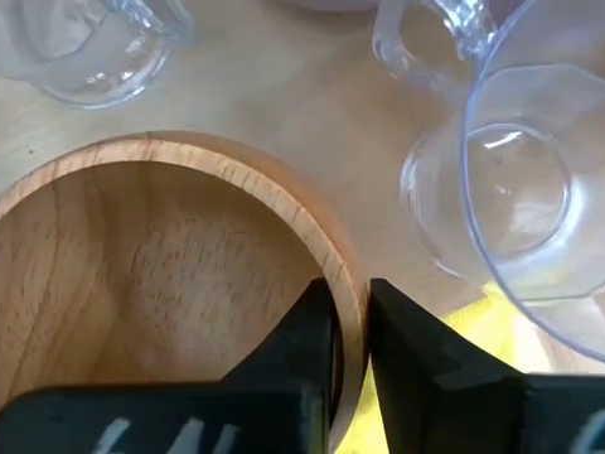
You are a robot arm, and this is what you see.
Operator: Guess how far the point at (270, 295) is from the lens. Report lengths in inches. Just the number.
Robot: 5.1
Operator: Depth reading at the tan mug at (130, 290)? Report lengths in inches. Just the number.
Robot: 5.1
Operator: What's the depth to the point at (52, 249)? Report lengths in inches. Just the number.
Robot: 4.5
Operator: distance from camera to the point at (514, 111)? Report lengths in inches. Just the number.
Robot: 5.7
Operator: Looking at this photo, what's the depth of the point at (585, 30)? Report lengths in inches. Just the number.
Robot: 5.6
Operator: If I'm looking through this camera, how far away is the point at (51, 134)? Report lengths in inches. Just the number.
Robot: 6.3
